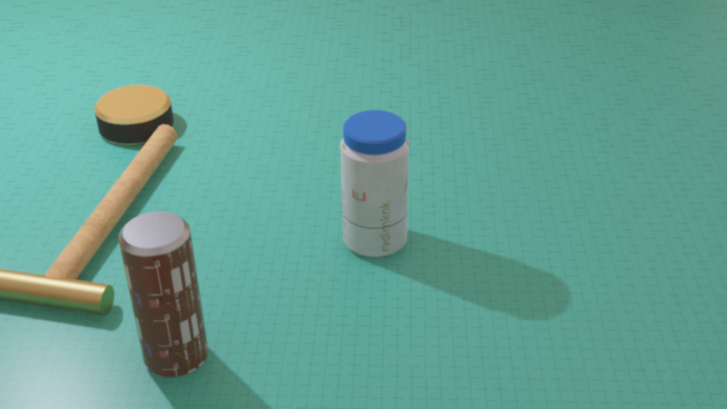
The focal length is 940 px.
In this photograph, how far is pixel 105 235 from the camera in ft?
2.93

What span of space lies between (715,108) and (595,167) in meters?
0.20

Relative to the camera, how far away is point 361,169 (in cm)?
81.9

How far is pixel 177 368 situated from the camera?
0.75 m

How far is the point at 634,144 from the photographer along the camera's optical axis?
1036mm

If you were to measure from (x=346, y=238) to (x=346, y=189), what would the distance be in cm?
5.8

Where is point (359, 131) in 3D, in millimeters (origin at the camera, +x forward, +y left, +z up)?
(817, 4, 64)

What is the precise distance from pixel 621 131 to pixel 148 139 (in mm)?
531

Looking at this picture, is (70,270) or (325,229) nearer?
(70,270)

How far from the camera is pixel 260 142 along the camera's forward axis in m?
1.05

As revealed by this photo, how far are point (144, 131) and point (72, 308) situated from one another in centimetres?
28.0

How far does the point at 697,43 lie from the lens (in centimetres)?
123.6

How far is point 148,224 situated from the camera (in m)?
0.70

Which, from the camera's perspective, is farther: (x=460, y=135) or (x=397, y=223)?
(x=460, y=135)

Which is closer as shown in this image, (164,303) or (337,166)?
(164,303)

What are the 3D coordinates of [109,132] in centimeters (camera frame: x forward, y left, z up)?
(103.7, 28.0, 7.9)

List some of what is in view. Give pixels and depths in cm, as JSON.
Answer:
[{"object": "jar", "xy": [375, 182], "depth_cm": 82.4}, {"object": "can", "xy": [132, 114], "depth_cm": 103.3}, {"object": "hammer", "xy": [88, 243], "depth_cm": 86.8}]

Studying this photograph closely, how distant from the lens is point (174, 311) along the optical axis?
0.71 m
